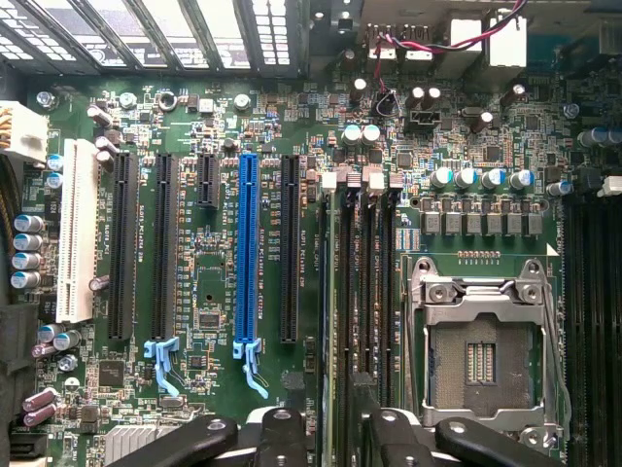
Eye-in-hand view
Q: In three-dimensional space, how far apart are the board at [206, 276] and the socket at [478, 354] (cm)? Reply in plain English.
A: Best guess: 14.1 centimeters.
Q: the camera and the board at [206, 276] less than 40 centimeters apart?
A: Yes.
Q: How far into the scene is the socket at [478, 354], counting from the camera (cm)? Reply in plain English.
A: It's roughly 19.0 centimeters from the lens.
